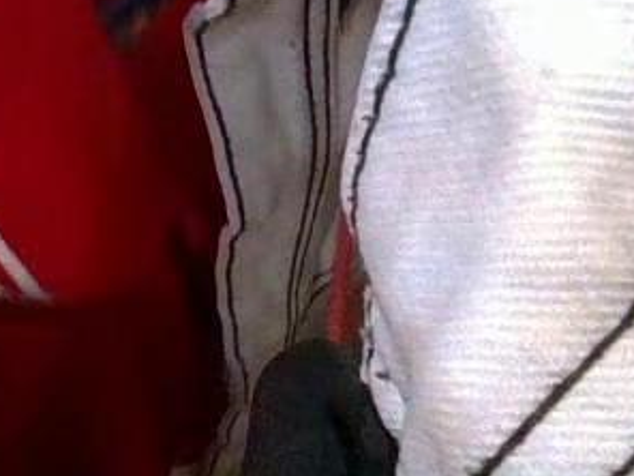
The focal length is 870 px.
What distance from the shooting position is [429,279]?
61mm

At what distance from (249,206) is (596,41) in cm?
11.2

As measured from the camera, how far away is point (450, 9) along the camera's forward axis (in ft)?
0.199

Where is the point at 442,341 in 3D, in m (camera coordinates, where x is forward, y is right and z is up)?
(0.058, 0.009, -0.007)

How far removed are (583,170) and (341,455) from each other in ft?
0.097

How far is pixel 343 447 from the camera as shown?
69mm

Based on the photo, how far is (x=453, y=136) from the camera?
6.0cm

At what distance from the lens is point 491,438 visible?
0.055 metres

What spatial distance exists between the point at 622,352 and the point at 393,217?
0.020 metres

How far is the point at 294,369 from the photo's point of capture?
3.16 inches

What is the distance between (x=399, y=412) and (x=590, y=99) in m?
0.029

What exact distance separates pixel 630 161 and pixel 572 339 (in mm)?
12

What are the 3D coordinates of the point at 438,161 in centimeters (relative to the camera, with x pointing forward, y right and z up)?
(6.1, 0.9, 0.5)

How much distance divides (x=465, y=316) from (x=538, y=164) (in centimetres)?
1.1

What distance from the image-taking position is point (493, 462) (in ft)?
0.179

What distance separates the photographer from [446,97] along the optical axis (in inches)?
2.40

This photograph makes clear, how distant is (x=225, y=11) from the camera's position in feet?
0.406

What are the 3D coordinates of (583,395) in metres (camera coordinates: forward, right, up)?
(0.053, 0.017, -0.010)
